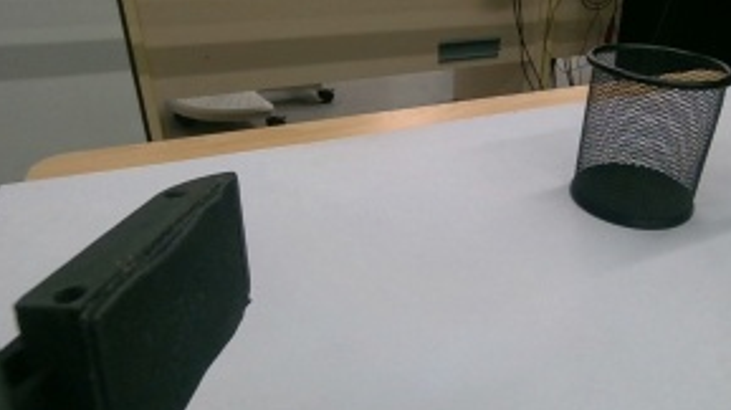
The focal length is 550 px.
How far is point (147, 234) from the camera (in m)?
0.072
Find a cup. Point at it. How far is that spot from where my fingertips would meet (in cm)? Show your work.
Where the fingertips would meet: pixel (490, 195), depth ≈ 11.4 cm
Cup: pixel (656, 89), depth ≈ 30.9 cm
Forward = object depth - fingertip depth = 30.9 - 11.4 = 19.5 cm
Right of the fingertips ≈ 11.0 cm
Down from the fingertips ≈ -4.7 cm
Distance = √(forward² + right² + down²) = √(19.5² + 11.0² + (-4.7)²) = 22.9 cm
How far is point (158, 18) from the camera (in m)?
1.280
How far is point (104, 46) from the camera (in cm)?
122.8
